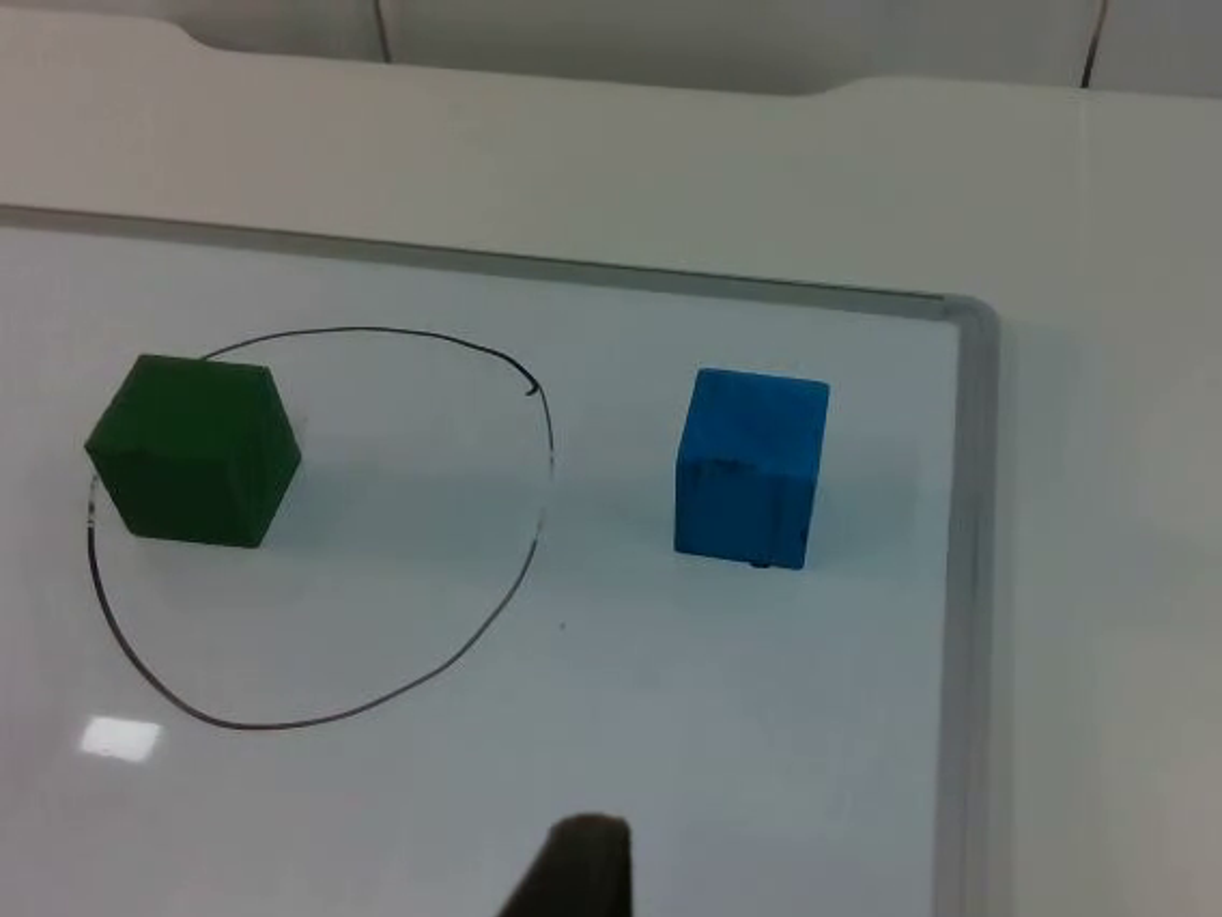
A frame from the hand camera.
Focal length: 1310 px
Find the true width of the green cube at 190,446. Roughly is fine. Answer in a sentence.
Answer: The green cube at 190,446 measures 8 cm across.
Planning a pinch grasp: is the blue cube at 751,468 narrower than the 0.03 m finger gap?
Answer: No.
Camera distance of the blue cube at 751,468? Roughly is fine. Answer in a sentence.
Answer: The distance from the camera to the blue cube at 751,468 is 46 cm.
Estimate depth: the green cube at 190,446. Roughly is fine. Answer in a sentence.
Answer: Along the camera's viewing axis, the green cube at 190,446 is 46 cm out.
